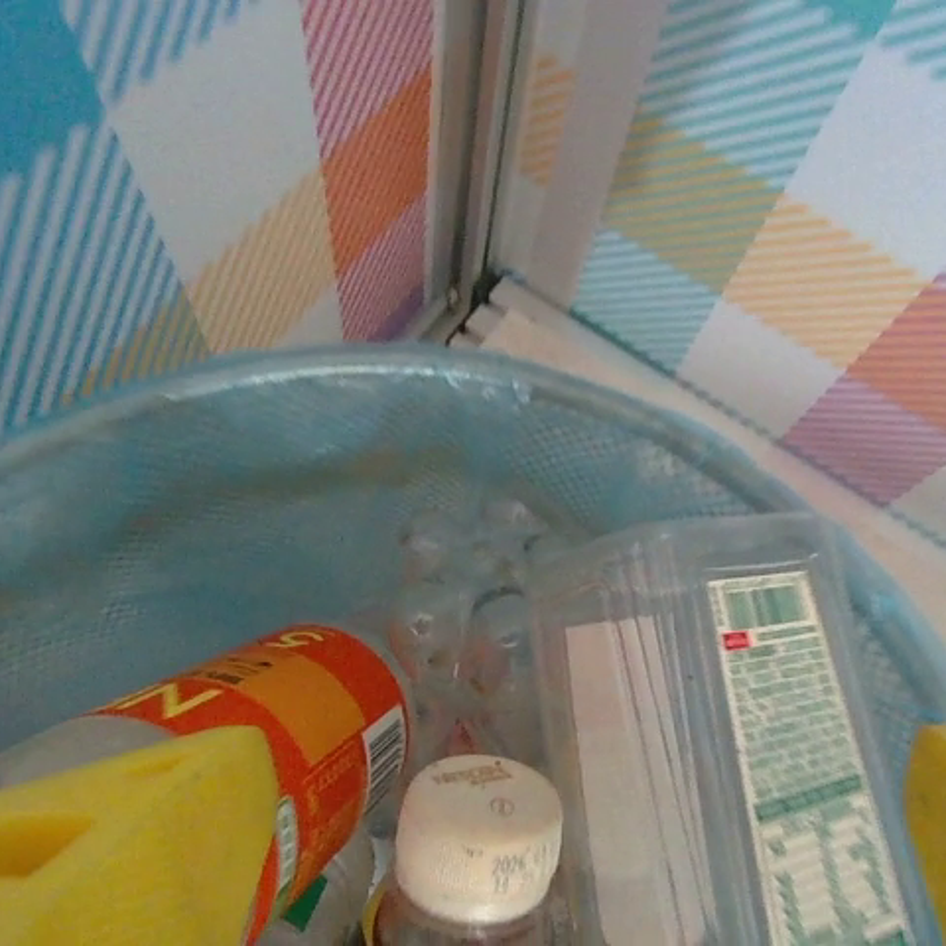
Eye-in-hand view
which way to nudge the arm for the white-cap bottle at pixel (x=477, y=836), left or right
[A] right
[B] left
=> [B]
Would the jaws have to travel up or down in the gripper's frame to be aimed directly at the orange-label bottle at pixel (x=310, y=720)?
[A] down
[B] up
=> [A]
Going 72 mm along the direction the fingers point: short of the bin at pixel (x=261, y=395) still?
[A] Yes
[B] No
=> [A]
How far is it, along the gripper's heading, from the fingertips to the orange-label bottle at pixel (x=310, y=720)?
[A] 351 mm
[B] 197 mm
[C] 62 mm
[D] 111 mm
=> [C]
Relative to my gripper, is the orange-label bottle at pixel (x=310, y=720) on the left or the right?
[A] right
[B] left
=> [B]
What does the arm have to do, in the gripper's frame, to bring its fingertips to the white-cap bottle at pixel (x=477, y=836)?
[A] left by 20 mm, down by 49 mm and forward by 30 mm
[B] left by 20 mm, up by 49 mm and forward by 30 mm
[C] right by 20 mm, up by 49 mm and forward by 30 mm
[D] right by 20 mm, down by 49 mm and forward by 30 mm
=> [A]
